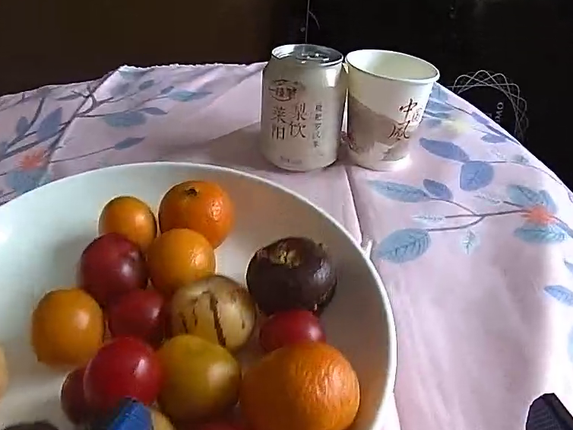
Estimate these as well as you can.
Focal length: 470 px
Identify whichever of the white plate and the drink can lies farther from the camera.
Answer: The drink can.
how wide is the paper cup, more than 10 centimetres?
Answer: Nope.
What's the distance from my viewpoint to the paper cup?
Answer: Roughly 31.6 centimetres.
From this photo, how wide is the drink can?
Answer: Roughly 6.1 centimetres.
Could you tell me the width of the dark fruit at x=289, y=273?
Answer: Roughly 4.1 centimetres.
